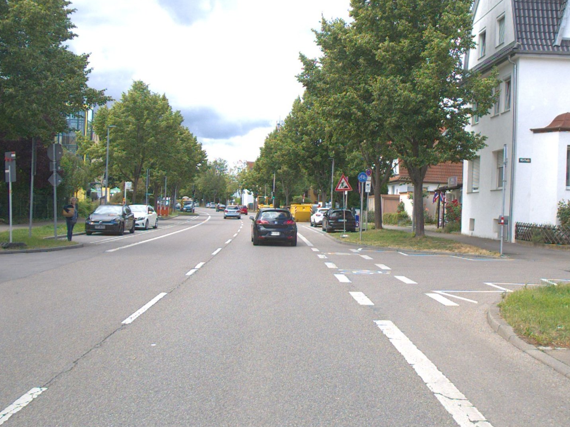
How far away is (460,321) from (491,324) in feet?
1.49

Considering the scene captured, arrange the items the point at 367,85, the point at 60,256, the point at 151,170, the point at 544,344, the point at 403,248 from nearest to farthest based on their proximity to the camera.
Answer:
the point at 544,344 → the point at 60,256 → the point at 403,248 → the point at 367,85 → the point at 151,170

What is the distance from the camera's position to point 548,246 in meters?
24.4

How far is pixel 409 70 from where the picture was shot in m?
26.5

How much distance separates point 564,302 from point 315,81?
18924 mm

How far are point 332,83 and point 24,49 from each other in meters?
12.9

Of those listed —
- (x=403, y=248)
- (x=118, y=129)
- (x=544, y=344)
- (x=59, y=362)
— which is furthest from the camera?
(x=118, y=129)

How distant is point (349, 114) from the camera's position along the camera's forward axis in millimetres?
25725

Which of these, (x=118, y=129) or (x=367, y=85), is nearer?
(x=367, y=85)

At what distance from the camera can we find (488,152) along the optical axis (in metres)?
29.8

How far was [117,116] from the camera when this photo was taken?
153 feet

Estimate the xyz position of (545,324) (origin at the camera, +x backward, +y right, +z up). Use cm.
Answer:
(-790, 324, -131)

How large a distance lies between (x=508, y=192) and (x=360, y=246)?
23.1 feet

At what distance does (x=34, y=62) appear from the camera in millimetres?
21196

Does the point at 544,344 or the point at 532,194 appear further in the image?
the point at 532,194

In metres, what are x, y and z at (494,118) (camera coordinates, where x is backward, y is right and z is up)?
(-29.05, 9.57, 4.13)

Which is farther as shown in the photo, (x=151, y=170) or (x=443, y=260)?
(x=151, y=170)

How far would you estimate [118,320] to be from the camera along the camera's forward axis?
28.3 feet

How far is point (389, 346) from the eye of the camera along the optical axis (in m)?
7.15

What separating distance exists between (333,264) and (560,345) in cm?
1032

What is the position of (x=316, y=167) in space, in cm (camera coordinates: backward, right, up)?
(-6636, 326, 453)

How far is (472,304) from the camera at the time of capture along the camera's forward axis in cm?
1047

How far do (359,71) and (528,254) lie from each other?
9522mm
